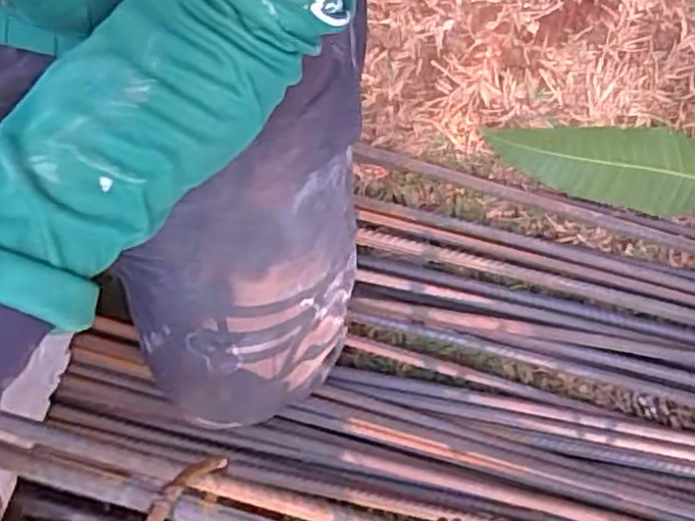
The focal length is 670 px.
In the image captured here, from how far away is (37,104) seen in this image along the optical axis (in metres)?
0.341

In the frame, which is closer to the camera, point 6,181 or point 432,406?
point 6,181

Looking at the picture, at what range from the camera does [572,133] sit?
27.74 inches

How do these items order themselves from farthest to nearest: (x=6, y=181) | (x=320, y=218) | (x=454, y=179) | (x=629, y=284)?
(x=454, y=179)
(x=629, y=284)
(x=320, y=218)
(x=6, y=181)

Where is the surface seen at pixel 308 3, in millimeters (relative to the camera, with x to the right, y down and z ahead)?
(-18, -124, 320)

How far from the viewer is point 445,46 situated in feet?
2.433

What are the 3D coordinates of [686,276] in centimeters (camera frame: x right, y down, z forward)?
(36.1, 2.0, 66.5)

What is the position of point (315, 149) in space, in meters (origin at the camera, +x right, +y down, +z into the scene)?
(-0.021, -0.084, 0.509)

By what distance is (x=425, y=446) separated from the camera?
66.8 centimetres

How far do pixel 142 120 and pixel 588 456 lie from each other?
526 mm

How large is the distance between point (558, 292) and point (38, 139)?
522 mm

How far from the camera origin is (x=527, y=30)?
2.385 ft

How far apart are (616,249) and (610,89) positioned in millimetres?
183

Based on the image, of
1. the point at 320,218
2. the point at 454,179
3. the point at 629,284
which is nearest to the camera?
the point at 320,218

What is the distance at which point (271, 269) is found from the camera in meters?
0.539

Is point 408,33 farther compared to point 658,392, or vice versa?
point 408,33

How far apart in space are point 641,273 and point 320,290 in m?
0.343

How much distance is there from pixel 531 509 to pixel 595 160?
14.14 inches

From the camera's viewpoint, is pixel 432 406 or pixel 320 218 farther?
pixel 432 406

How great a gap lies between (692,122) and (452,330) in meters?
0.358

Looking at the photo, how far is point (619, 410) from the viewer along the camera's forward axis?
2.265 feet

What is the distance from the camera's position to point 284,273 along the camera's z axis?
545mm

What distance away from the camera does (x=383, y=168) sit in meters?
0.749
